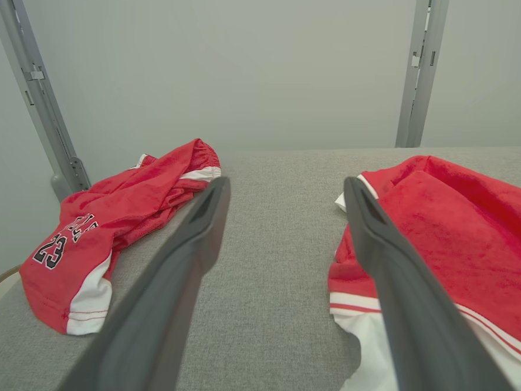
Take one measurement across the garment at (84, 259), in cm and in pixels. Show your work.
Real size ≈ 22.6 cm
Opposite edges: (39, 319), (169, 152)
Size in the image = √((169 − 39)² + (319 − 152)²) = 212 px
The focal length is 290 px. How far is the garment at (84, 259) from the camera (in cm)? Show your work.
Distance from the camera = focal length × real size / size in the image = 290 × 22.6 / 212 = 30.9 cm
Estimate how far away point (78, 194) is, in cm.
36.8
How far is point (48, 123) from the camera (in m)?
0.756
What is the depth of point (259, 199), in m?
0.372
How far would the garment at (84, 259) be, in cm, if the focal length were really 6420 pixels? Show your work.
Distance from the camera = focal length × real size / size in the image = 6420 × 22.6 / 212 = 684.4 cm
